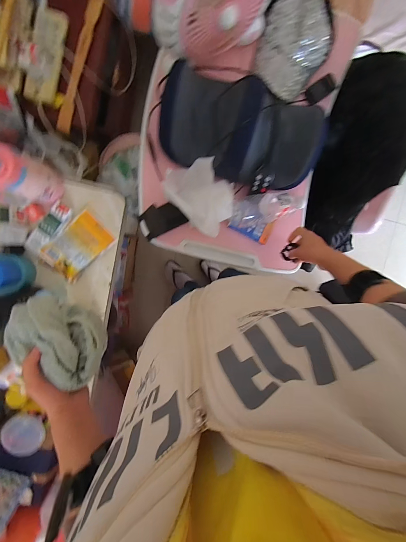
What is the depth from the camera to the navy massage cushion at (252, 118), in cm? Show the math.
Edges: (160, 99), (318, 156)
Physical span across the view ≈ 36.6 cm
Span in the image = √((318 − 160)² + (156 − 99)²) = 168 px
Focal length ≈ 250 px
Distance = focal length × physical span / span in the image = 250 × 36.6 / 168 = 54.5 cm
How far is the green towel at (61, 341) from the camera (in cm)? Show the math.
Edges: (6, 324), (102, 358)
Physical span across the view ≈ 15.4 cm
Span in the image = √((102 − 6)² + (358 − 324)²) = 102 px
Distance = focal length × physical span / span in the image = 250 × 15.4 / 102 = 37.7 cm
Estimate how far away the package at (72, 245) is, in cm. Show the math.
Edges: (52, 268), (99, 222)
Physical span across the view ≈ 17.4 cm
Span in the image = √((99 − 52)² + (268 − 222)²) = 66 px
Distance = focal length × physical span / span in the image = 250 × 17.4 / 66 = 65.9 cm
